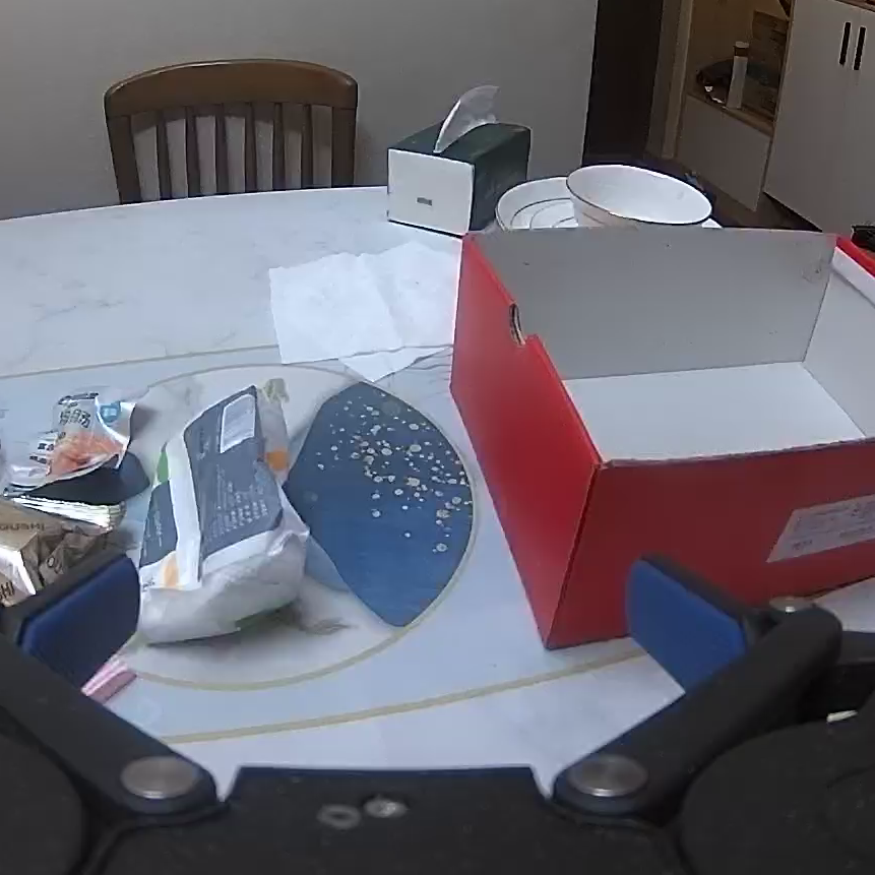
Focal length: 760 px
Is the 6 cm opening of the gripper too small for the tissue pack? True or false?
True.

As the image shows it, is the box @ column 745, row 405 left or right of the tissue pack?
right

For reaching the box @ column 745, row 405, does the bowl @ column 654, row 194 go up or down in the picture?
down

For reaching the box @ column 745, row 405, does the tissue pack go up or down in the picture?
down

